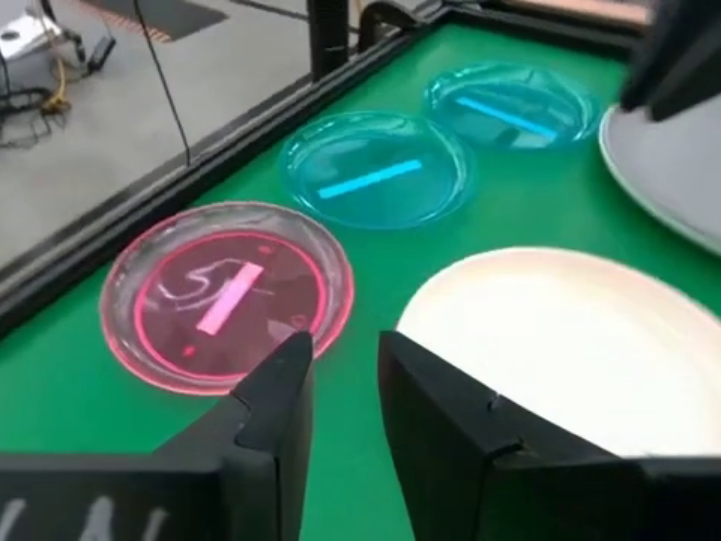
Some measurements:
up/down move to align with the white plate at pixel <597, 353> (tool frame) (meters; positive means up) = -0.080
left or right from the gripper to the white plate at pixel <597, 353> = right
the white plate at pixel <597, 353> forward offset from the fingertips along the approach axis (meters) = 0.146
